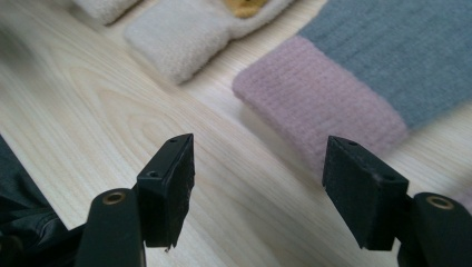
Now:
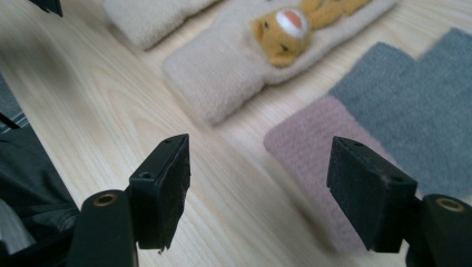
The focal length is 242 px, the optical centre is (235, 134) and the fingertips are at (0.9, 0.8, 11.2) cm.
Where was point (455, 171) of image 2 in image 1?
[431, 89]
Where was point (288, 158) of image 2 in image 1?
[258, 96]
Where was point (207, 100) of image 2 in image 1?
[171, 56]
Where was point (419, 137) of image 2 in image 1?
[391, 64]
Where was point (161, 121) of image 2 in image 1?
[127, 89]
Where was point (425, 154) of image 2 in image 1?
[399, 78]
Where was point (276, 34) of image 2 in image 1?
out of view
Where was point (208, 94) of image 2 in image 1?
[171, 49]
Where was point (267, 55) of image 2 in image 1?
[230, 9]
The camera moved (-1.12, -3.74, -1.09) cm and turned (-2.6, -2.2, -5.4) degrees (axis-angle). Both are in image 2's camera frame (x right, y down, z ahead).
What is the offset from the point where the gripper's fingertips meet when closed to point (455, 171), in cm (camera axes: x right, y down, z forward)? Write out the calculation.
Match in image 1: (431, 89)
Lens distortion: small
With the camera's turn undone = (431, 89) rotated by (2.6, 2.2, 5.4) degrees = (453, 96)
Shift in y = 96 - 171 = -75 px
Pixels from centre = 96 - 134 = -38 px
Depth = (focal length * move down - pixels from centre * move ahead) / shift = (242 * (-3.74) - (-38) * (-1.09)) / (-75) = (-905.08 - 41.42) / (-75) = -946.5 / (-75) = 12.6 cm
Right of the camera ~ 11.6 cm
Down from the camera ~ 2.0 cm
From the fingertips = (right, down, depth) - fingertips = (11.6, 2.0, 12.6) - (0.9, 0.8, 11.2) = (10.7, 1.2, 1.4) cm
If I closed now, would that point be between the fingertips? no
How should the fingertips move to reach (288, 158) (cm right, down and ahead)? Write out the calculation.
Match in image 1: (258, 96)
Lens distortion: small
With the camera's turn undone = (258, 96) rotated by (2.6, 2.2, 5.4) degrees = (272, 87)
Shift in y = 87 - 158 = -71 px
Pixels from centre = 87 - 134 = -47 px
Depth = (focal length * move down - pixels from centre * move ahead) / shift = (242 * (-3.74) - (-47) * (-1.09)) / (-71) = (-905.08 - 51.23) / (-71) = -956.31 / (-71) = 13.5 cm
Right of the camera = (x - centre x) * depth / focal length = (288 - 235) * 13.5 / 242 = 3.0 cm
Down from the camera = (y - centre y) * depth / focal length = (158 - 134) * 13.5 / 242 = 1.3 cm
From the fingertips = (right, down, depth) - fingertips = (3.0, 1.3, 13.5) - (0.9, 0.8, 11.2) = (2.1, 0.5, 2.3) cm
If I closed now, would that point be between the fingertips? no
